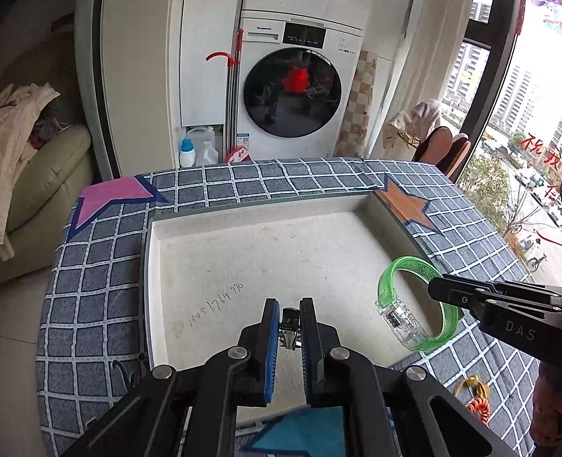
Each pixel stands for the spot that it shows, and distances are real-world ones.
point-to-point distance the spot at pixel (386, 237)–the spot at pixel (232, 152)	37.4 inches
the spot at pixel (269, 415) range from camera	5.9 inches
viewer distance to the spot at pixel (232, 152)	43.2 inches
camera depth of the spot at pixel (461, 332)	8.4 inches
Euclidean distance the spot at pixel (461, 332) to the spot at pixel (269, 415)	9.3 inches
